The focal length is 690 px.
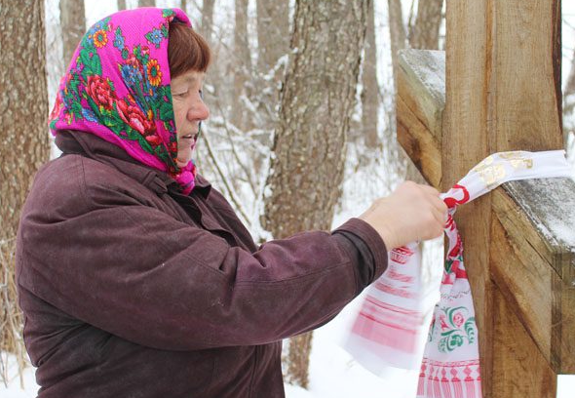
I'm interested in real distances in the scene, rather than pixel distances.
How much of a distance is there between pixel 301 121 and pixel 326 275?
300 cm

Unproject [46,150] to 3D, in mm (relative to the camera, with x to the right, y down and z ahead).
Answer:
(-1790, -357, 5157)

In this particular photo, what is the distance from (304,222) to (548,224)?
3121mm

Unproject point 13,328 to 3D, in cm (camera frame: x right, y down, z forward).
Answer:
(-170, 80, 428)

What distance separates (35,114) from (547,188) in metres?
4.48

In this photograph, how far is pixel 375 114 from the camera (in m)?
13.4

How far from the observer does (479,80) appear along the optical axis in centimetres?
136

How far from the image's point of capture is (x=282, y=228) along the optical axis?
14.1ft

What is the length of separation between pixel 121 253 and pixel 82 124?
15.3 inches

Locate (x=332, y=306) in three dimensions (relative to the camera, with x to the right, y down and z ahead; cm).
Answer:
(9, 20, 129)

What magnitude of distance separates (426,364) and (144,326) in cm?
60

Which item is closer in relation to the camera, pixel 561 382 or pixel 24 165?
pixel 561 382

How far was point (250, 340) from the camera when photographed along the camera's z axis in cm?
128

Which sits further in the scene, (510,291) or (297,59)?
(297,59)

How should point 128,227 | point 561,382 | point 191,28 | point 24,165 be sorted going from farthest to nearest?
point 24,165, point 561,382, point 191,28, point 128,227

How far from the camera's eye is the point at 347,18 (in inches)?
164

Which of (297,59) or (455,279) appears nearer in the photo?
(455,279)

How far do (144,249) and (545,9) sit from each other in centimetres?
87

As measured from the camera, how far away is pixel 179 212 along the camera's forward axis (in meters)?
1.51

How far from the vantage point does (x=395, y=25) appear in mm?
12045

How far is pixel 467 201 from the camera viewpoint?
1.37 metres

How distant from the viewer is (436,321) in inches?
56.8

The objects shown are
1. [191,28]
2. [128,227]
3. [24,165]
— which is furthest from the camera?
[24,165]
